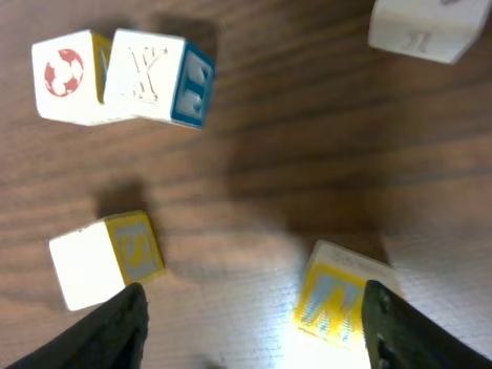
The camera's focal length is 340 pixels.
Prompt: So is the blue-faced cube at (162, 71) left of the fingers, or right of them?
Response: My answer: left.

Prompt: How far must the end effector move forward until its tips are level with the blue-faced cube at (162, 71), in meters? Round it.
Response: The blue-faced cube at (162, 71): 0.06m.

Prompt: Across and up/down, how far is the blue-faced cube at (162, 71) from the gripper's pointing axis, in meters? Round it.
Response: Go 0.03m left and 0.06m up.

